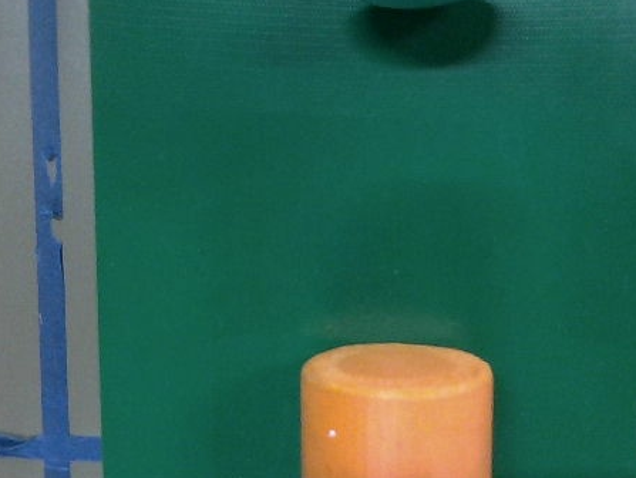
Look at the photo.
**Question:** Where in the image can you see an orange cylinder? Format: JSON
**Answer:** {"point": [399, 467]}

